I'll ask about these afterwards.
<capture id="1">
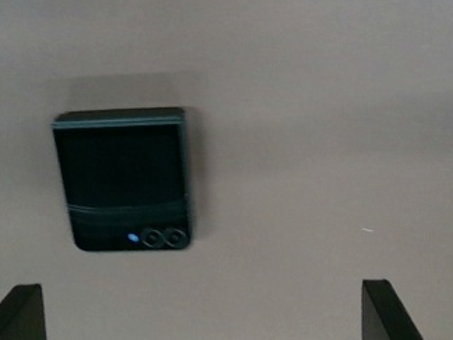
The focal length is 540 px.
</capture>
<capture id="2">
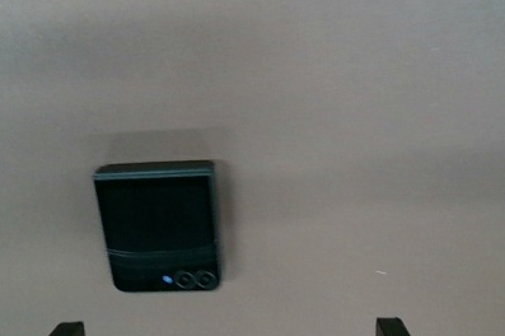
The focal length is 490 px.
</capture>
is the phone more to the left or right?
Left.
